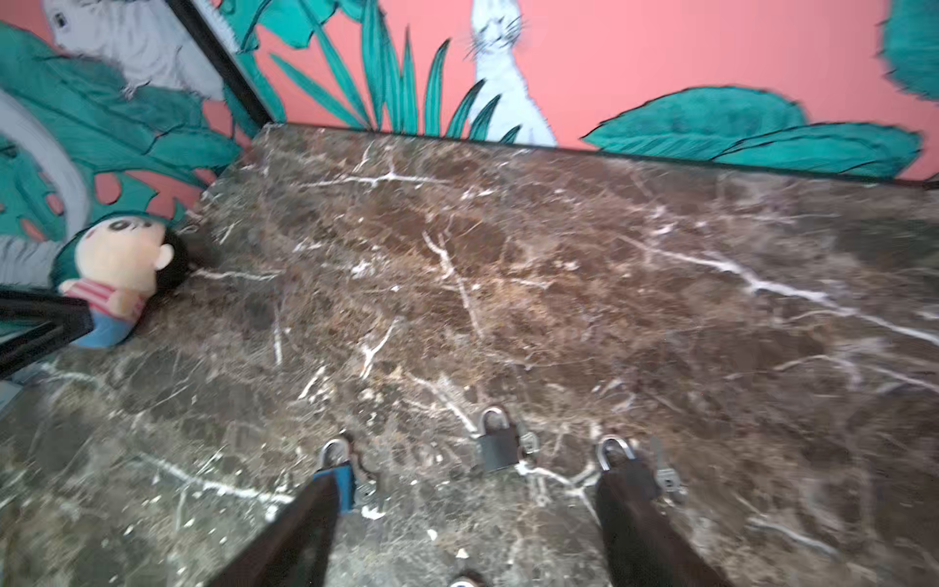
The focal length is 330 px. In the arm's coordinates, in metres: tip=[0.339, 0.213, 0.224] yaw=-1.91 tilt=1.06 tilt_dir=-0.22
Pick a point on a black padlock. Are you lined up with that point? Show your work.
Black padlock: pixel (497, 441)
Spot straight below the gripper: (517, 520)
Offset right in the picture ≈ -0.011 m
Offset up in the picture ≈ 0.055 m
Picture right, in the arm's axes = (cos(yaw), sin(yaw)) = (cos(-1.91), sin(-1.91)) = (-0.333, -0.943)
Picture up, in the arm's axes = (-sin(yaw), cos(yaw)) = (0.943, -0.333)
Move = offset right × picture right + offset up × picture up = -0.011 × (-0.333, -0.943) + 0.055 × (0.943, -0.333) = (0.056, -0.008) m
New position = tip + move = (0.339, 0.213) + (0.056, -0.008) = (0.395, 0.205) m
Length of the move = √(0.056² + (-0.008)²) = 0.057 m
Lined up (within 0.02 m)? 0.057 ≥ 0.02, so no
